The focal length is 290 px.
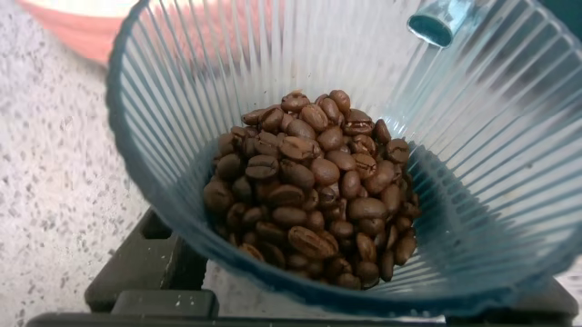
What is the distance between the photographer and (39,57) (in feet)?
0.659

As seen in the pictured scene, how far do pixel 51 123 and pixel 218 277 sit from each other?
0.458 feet

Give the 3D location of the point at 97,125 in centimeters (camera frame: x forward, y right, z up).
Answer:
(17.7, -11.4, 2.2)

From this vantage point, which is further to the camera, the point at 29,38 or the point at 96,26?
the point at 29,38

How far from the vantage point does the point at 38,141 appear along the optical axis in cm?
16.9

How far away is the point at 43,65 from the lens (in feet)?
0.647

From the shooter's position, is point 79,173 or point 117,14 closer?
point 117,14

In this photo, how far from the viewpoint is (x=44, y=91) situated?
0.187 metres

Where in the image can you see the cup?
(510,182)

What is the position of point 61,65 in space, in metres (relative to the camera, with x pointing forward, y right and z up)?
(0.198, -0.153, 0.066)

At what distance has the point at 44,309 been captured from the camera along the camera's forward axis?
4.98 inches

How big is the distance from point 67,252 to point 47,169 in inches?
2.06

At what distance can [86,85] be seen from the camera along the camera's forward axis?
19.1 centimetres

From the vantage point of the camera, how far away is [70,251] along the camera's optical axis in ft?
0.457

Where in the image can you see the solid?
(314, 190)

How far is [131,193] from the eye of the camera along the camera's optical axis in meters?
0.156

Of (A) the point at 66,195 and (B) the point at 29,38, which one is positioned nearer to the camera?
(A) the point at 66,195
